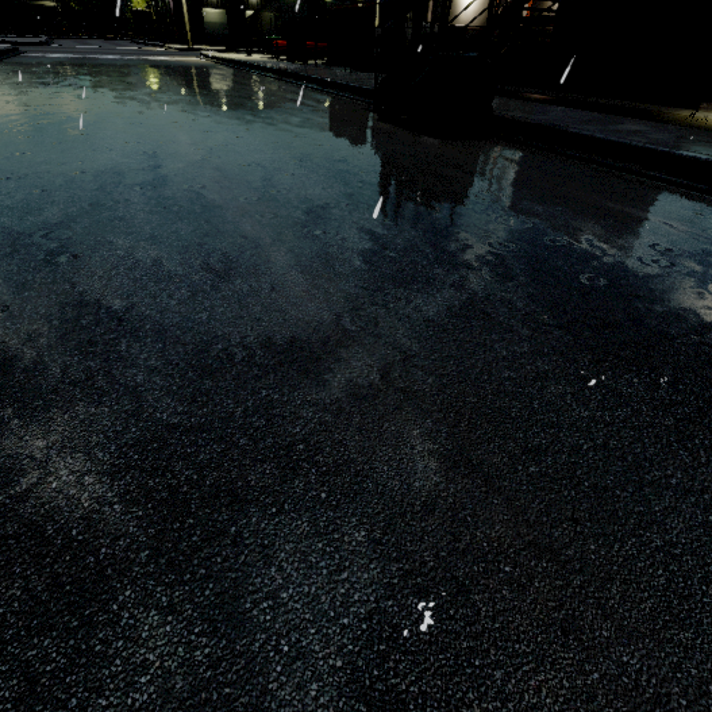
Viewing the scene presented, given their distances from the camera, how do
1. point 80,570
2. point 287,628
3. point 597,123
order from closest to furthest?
point 287,628
point 80,570
point 597,123

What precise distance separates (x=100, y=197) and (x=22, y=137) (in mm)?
3697

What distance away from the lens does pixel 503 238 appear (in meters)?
3.75

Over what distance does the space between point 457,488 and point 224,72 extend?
23.7m

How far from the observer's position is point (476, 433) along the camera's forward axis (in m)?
1.79

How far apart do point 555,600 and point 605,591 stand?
0.16 m

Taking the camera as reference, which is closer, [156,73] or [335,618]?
[335,618]

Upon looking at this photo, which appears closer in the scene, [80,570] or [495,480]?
[80,570]

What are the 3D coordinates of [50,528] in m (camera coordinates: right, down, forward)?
(-0.97, 0.55, 1.33)

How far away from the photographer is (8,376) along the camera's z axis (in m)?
1.94

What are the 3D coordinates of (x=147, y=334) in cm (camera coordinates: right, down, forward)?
(-110, -11, 228)

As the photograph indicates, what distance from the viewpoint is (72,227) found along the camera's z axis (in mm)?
3520

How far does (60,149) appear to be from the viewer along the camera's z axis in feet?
19.3

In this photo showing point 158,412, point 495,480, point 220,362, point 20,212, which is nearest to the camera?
point 495,480

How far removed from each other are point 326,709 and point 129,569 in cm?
69

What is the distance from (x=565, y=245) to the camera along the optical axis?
3.68m

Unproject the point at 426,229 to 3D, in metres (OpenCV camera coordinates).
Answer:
(0.61, -1.09, 3.86)

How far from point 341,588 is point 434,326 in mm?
1600

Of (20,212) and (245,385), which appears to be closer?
(245,385)

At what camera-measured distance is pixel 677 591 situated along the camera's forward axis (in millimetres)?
1268

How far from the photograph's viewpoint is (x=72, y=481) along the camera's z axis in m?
1.48

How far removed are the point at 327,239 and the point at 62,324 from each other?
1978mm

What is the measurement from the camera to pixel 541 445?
175 centimetres
